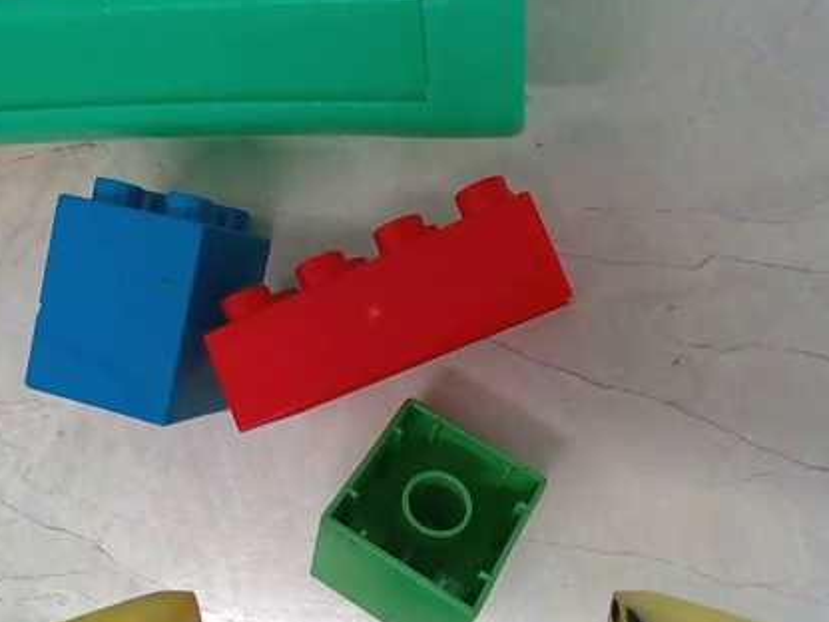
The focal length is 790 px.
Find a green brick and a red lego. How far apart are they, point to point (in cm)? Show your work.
Green brick: pixel (425, 523), depth ≈ 15.3 cm
Red lego: pixel (363, 319), depth ≈ 13.4 cm
Offset across the image ≈ 4.1 cm
Depth offset = 15.3 - 13.4 = 1.9 cm
Distance = sqrt(offset across the image^2 + depth offset^2) = sqrt(4.1^2 + 1.9^2) = 4.5 cm
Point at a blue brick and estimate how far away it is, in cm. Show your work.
Pixel: (142, 264)
Edges: (117, 411), (172, 193)
Apparent span = sqrt((172 - 117)^2 + (411 - 193)^2) = 225 px
Physical span ≈ 4.2 cm
Distance from the camera = focal length * physical span / apparent span = 790 * 4.2 / 225 = 14.7 cm
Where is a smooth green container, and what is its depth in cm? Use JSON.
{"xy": [8, 14], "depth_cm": 13.2}
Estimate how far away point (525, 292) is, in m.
0.128
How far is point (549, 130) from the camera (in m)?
0.156
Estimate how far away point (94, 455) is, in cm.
18.4
